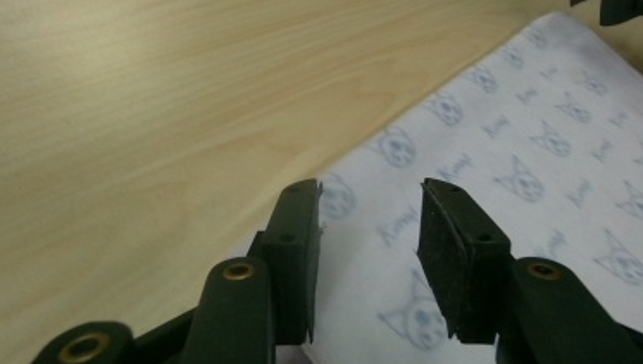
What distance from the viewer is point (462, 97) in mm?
252

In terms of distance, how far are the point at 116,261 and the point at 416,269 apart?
12.1 centimetres

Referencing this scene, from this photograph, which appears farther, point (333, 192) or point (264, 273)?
point (333, 192)

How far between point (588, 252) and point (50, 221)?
0.256 m

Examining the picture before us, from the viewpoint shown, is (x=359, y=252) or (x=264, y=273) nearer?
(x=264, y=273)

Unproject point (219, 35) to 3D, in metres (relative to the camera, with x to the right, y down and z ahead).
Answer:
(-0.059, -0.086, 0.223)

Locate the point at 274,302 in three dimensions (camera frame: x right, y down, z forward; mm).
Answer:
(-9, 24, 75)

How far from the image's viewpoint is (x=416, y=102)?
23.6cm

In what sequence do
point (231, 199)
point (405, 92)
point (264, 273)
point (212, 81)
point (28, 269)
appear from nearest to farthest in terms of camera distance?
point (264, 273)
point (28, 269)
point (231, 199)
point (212, 81)
point (405, 92)

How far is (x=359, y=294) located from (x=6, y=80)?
7.03 inches

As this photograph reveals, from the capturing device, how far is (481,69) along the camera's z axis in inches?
10.97

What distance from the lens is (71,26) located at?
197mm

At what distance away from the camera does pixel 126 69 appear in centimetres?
18.9

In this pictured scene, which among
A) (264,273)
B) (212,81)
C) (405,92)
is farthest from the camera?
(405,92)

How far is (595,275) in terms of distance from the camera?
7.56 inches

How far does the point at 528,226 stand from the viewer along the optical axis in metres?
0.200

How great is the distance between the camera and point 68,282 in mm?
128

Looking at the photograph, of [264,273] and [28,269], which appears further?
[28,269]

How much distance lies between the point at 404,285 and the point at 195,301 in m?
0.085

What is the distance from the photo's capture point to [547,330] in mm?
53

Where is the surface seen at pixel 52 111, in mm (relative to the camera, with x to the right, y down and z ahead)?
(-116, -30, 165)

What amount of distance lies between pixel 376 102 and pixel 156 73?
122 millimetres

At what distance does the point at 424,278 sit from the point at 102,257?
0.129m
